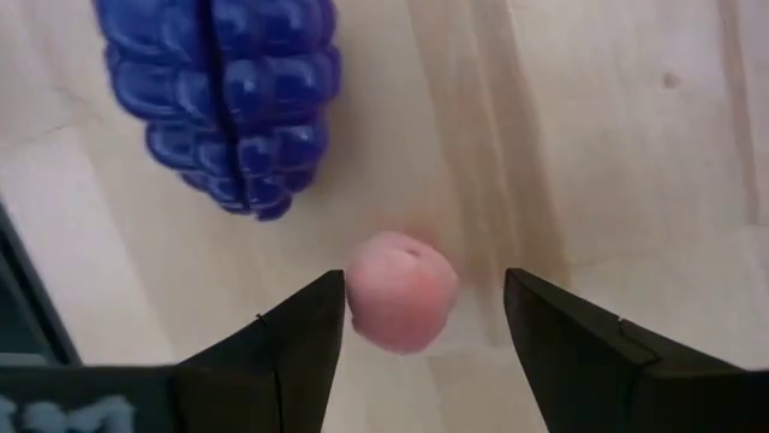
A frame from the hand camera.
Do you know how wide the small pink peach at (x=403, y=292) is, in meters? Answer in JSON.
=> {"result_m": 0.030}
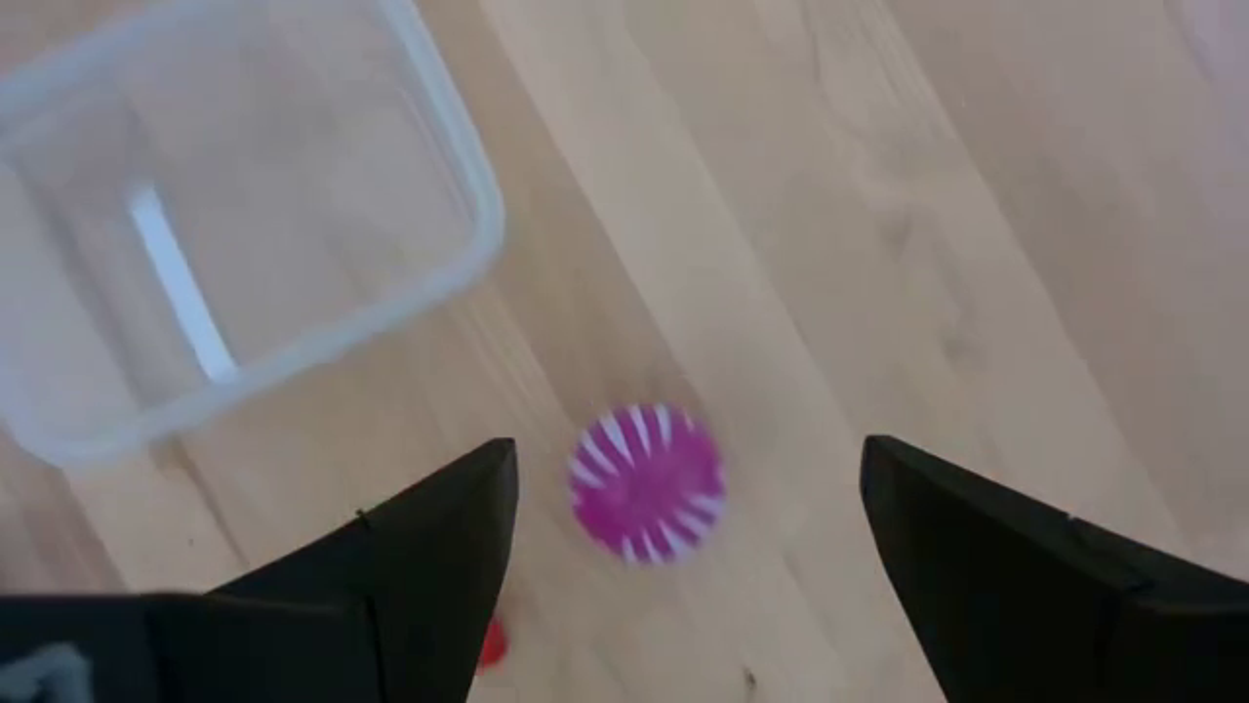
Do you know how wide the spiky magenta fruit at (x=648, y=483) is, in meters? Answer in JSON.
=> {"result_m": 0.052}
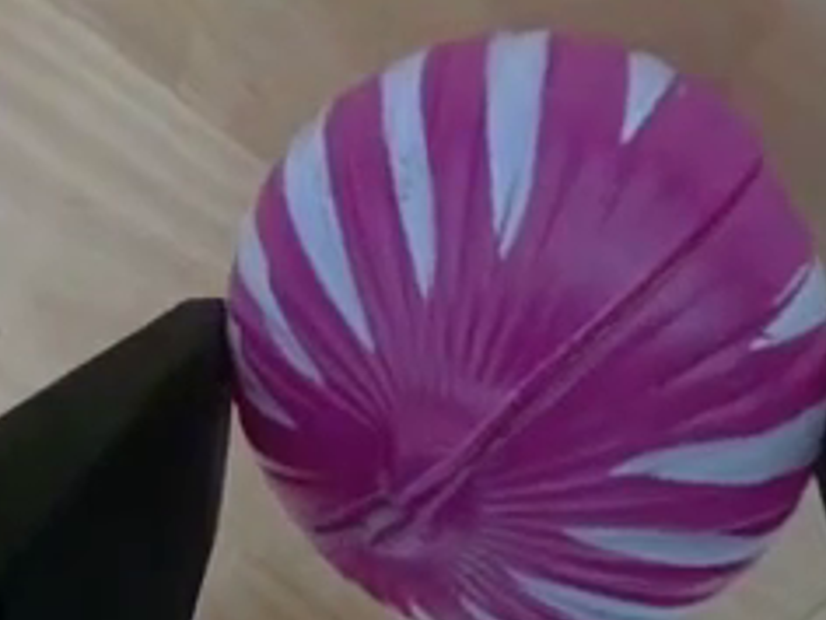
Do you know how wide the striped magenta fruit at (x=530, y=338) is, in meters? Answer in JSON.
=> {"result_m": 0.050}
